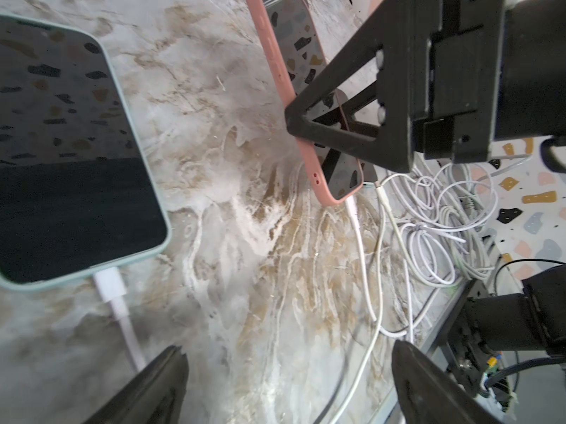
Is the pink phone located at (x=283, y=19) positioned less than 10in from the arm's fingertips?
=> Yes.
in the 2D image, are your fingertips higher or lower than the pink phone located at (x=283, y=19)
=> Lower.
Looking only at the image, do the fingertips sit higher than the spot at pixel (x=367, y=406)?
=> Yes.
